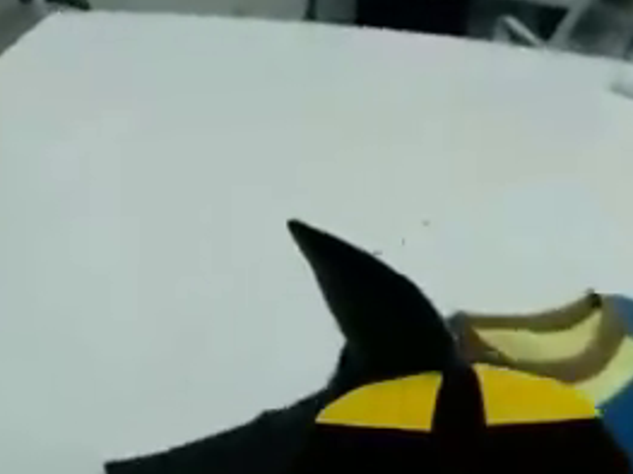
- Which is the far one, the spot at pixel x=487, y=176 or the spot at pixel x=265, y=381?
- The spot at pixel x=487, y=176
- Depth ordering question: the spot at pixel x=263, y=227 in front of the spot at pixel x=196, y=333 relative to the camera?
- No
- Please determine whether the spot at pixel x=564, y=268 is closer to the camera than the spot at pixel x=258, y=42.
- Yes
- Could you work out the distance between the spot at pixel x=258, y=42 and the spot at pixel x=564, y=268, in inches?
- 22in
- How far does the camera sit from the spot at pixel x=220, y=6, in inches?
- 91in
